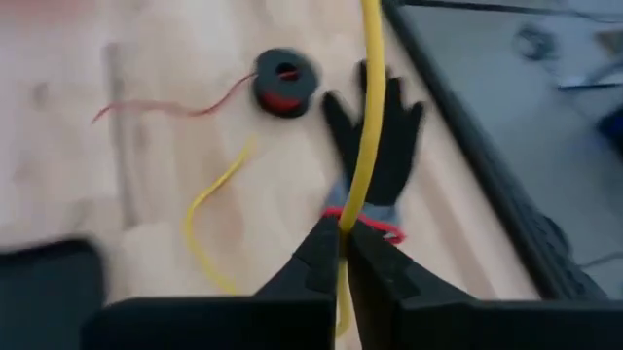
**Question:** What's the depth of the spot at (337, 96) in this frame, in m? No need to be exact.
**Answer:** Approximately 0.35 metres.

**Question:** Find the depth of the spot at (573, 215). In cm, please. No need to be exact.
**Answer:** The depth is 151 centimetres.

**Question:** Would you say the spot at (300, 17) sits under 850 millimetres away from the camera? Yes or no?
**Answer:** yes

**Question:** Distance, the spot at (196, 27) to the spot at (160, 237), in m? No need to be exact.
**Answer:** It's about 0.24 metres.

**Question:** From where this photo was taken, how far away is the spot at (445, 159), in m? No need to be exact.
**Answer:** About 0.37 metres.

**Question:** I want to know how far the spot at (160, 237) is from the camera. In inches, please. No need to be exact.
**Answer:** Depth: 10 inches.

